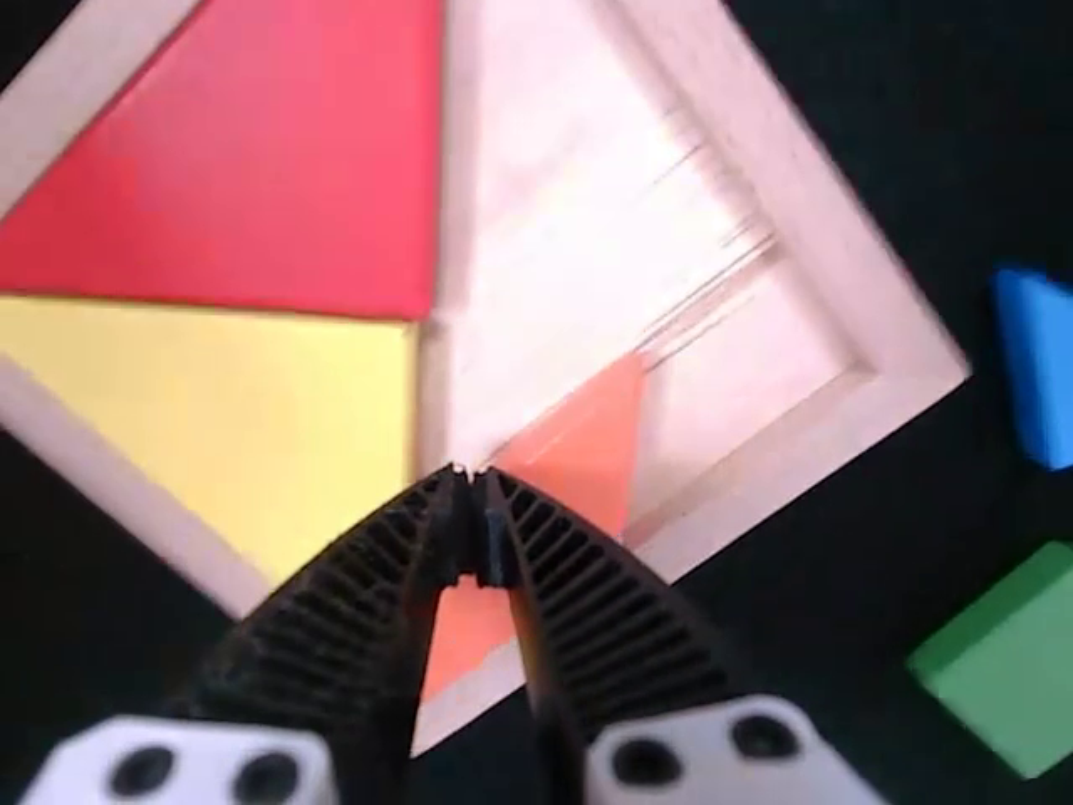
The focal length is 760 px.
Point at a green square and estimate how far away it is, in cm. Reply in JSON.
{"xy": [996, 663], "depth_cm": 13.4}
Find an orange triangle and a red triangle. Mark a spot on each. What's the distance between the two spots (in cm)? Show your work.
Orange triangle: at (575, 453), depth ≈ 12.6 cm
Red triangle: at (259, 171), depth ≈ 10.9 cm
Gap in the image plane ≈ 6.2 cm
Depth gap = 12.6 - 10.9 = 1.7 cm
Total distance = √(gap in the image plane² + depth gap²) = √(6.2² + 1.7²) = 6.4 cm
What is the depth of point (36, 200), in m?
0.108
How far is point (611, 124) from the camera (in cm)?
11.1
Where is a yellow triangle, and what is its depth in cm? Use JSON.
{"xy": [270, 420], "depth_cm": 12.1}
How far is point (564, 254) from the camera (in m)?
0.117
